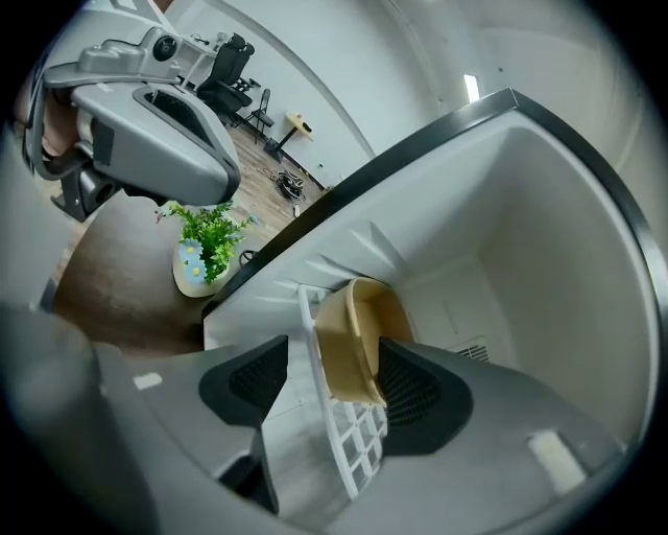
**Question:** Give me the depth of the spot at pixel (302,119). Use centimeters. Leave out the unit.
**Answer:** 216.9

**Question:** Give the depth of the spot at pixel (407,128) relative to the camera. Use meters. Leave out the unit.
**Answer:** 2.395

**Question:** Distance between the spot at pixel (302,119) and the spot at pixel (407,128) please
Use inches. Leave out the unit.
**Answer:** 79.7

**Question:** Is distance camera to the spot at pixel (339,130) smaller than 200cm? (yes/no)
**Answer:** no

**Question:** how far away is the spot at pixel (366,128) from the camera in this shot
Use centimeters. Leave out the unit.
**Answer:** 240.6

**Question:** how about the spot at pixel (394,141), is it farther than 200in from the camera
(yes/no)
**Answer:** no

